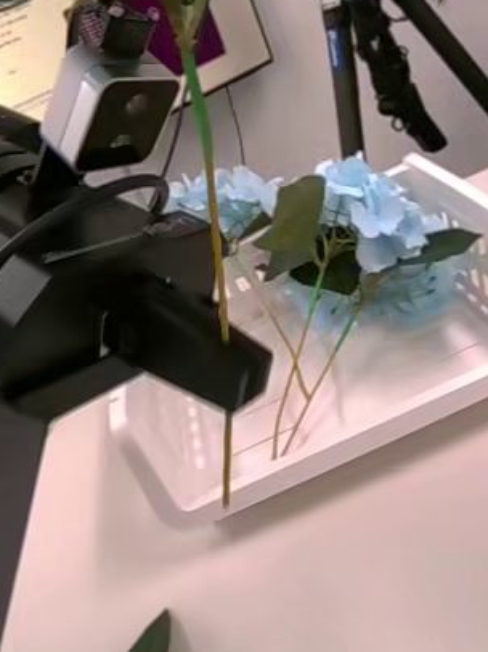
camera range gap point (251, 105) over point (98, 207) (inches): 66.6
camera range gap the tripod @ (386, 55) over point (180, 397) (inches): 9.6
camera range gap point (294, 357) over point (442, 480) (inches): 6.7
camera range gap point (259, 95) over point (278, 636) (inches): 58.9
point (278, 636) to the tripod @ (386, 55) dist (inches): 31.6
